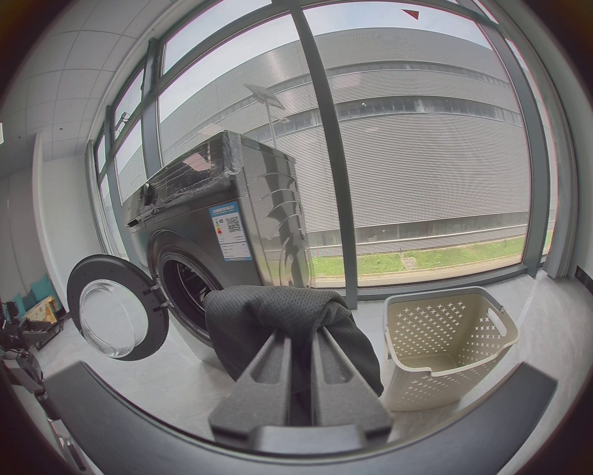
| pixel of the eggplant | no eggplant in this image |
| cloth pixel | <284, 321> |
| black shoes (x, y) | no black shoes in view |
